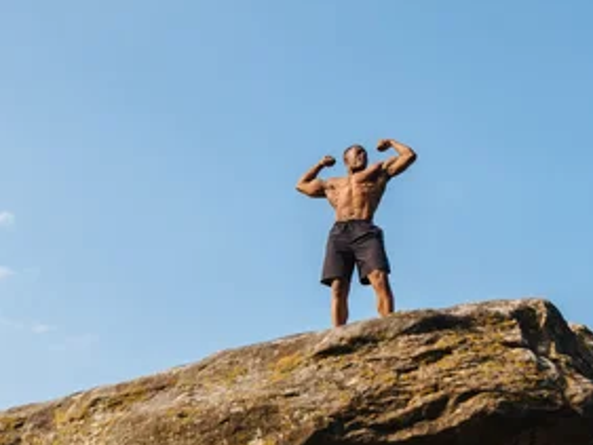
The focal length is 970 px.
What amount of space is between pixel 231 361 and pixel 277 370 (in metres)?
0.76

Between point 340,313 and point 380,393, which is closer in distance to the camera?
point 380,393

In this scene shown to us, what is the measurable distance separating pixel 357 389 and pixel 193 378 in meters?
2.33

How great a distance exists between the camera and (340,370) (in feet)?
37.1

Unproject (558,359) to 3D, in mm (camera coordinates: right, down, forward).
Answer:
(3243, 1705, 11784)

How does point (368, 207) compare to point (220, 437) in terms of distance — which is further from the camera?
point (368, 207)

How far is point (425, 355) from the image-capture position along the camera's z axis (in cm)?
1135

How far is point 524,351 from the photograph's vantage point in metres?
11.4

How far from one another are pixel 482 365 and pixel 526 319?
1.26 meters

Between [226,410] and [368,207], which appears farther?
[368,207]

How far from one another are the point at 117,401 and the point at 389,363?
3.54 metres

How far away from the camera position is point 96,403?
40.7 feet

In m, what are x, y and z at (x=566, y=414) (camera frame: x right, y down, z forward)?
(3.17, 2.26, 11.14)

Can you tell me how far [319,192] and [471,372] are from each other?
6.10 m

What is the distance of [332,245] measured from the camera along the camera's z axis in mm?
15721

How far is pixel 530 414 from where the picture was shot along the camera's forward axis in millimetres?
10958

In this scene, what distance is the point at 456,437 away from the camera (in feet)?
35.5

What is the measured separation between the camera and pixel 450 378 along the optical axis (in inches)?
433

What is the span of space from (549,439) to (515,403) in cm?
97

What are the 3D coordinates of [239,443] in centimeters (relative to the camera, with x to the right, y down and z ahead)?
(-64, 251, 1090)

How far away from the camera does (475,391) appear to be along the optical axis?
1084 cm
